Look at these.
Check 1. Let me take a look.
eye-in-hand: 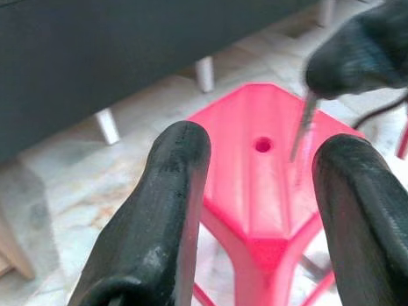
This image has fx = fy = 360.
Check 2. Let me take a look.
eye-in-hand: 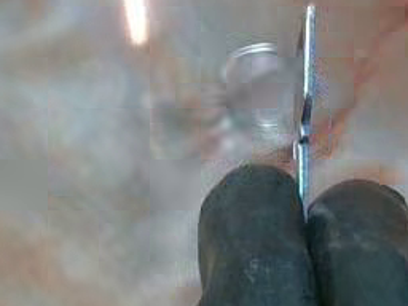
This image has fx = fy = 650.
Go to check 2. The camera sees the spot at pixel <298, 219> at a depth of 88 mm.
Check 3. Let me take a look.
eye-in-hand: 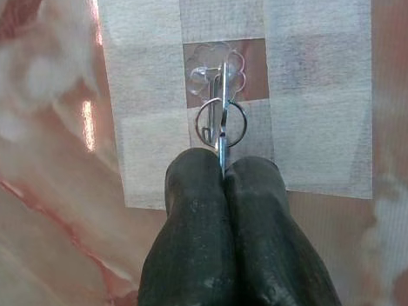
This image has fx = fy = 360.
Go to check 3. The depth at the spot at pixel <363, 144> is 120 mm.
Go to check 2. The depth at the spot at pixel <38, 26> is 309 mm.
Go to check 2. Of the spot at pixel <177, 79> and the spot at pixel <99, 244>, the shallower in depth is the spot at pixel <177, 79>.
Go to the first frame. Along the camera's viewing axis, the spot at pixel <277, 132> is 557 mm out.
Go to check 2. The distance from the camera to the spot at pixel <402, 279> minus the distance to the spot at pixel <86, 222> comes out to -286 mm.
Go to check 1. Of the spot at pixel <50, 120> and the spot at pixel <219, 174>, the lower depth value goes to the spot at pixel <219, 174>.
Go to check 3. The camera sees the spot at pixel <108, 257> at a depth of 169 mm.
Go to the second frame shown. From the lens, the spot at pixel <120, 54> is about 297 mm away.
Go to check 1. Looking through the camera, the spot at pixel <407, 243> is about 57 mm away.
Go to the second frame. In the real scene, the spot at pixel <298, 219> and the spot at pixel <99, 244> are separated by 281 mm, point to point.
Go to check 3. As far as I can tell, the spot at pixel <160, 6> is 124 mm from the camera.
